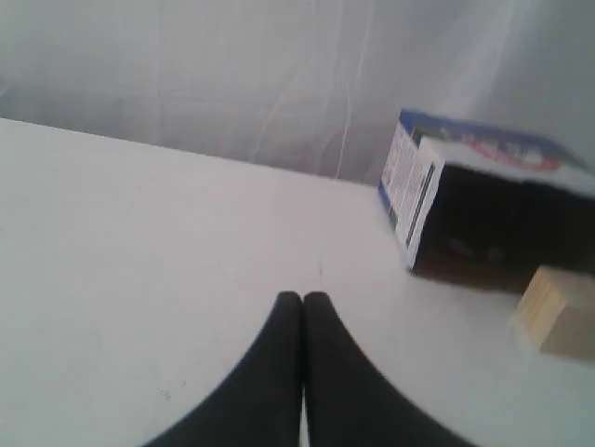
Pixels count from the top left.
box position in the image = x=482, y=200
